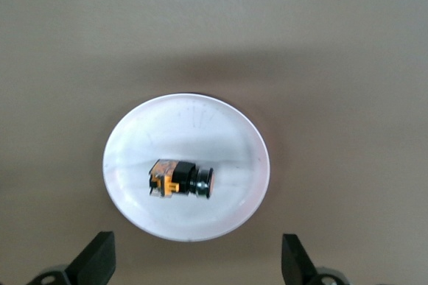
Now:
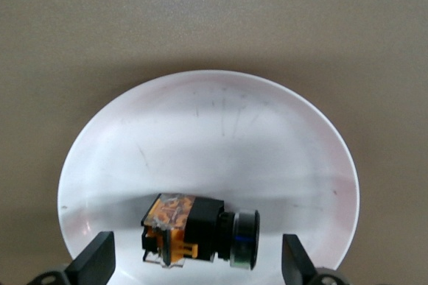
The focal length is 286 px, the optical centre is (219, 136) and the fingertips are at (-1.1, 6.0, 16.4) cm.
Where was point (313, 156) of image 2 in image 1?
[245, 139]
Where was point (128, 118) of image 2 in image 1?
[141, 117]
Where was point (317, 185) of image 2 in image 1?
[248, 155]
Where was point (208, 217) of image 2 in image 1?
[184, 171]
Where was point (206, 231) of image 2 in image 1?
[183, 178]
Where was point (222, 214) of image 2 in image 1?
[192, 170]
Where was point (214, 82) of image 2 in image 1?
[188, 98]
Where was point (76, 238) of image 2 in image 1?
[112, 182]
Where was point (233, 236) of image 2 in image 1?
[197, 181]
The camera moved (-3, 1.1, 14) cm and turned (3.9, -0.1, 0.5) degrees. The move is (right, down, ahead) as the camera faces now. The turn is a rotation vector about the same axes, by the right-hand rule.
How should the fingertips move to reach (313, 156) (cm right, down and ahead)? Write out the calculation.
In image 1: (245, 139)
Lens distortion: small
Corrected for the turn = (245, 139) rotated by (-3.9, 0.1, -0.5) degrees = (246, 158)
Disparity in x = 246 − 313 = -67 px
Pixels from centre = 246 − 219 = 27 px
Depth = (focal length × move right − pixels from centre × move ahead) / disparity = (286 × (-3) − 27 × 14) / (-67) = (-858 − 378) / (-67) = -1236 / (-67) = 18.4 cm
Right of the camera = (x − centre x) × depth / focal length = (313 − 219) × 18.4 / 286 = 6.0 cm
Down from the camera = (y − centre y) × depth / focal length = (156 − 136) × 18.4 / 286 = 1.3 cm
From the fingertips = (right, down, depth) − fingertips = (6.0, 1.3, 18.4) − (-1.1, 6.0, 16.4) = (7.1, -4.7, 2.0) cm
Between the fingers? no
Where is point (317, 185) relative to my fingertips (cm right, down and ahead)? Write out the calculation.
In image 1: (248, 155)
Lens distortion: small
Corrected for the turn = (248, 155) rotated by (-3.9, 0.1, -0.5) degrees = (249, 174)
Disparity in x = 249 − 317 = -68 px
Pixels from centre = 249 − 219 = 30 px
Depth = (focal length × move right − pixels from centre × move ahead) / disparity = (286 × (-3) − 30 × 14) / (-68) = (-858 − 420) / (-68) = -1278 / (-68) = 18.8 cm
Right of the camera = (x − centre x) × depth / focal length = (317 − 219) × 18.8 / 286 = 6.4 cm
Down from the camera = (y − centre y) × depth / focal length = (185 − 136) × 18.8 / 286 = 3.2 cm
From the fingertips = (right, down, depth) − fingertips = (6.4, 3.2, 18.8) − (-1.1, 6.0, 16.4) = (7.5, -2.8, 2.4) cm
Between the fingers? no
